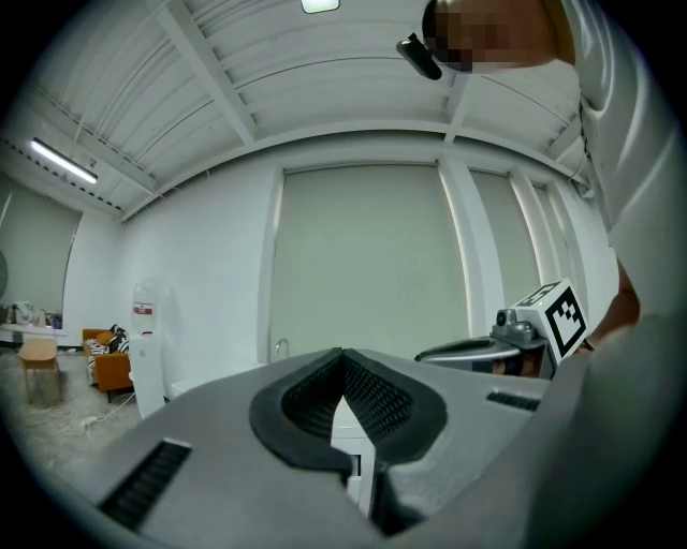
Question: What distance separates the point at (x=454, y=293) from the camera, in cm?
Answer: 113.4 centimetres

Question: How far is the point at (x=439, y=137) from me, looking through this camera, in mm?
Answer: 1250 millimetres

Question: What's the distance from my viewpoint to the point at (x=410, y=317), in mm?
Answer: 1129 millimetres

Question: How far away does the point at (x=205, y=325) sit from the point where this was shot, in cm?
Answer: 110.4 centimetres

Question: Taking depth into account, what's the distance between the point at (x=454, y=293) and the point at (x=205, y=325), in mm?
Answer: 2085 millimetres

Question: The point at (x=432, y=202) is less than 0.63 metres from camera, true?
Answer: Nope

